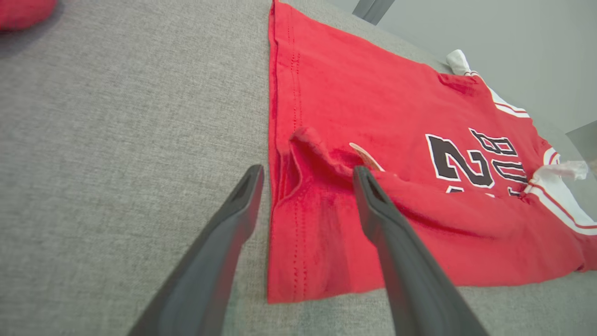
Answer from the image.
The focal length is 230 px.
the red cloth at [317, 224] depth (from camera) = 13.5 cm.
point [147, 194] z distance from camera = 10.9 cm.
viewer distance to point [319, 190] = 14.4 cm.
depth to point [490, 61] = 63.4 cm.
point [115, 266] z distance from camera = 9.4 cm.
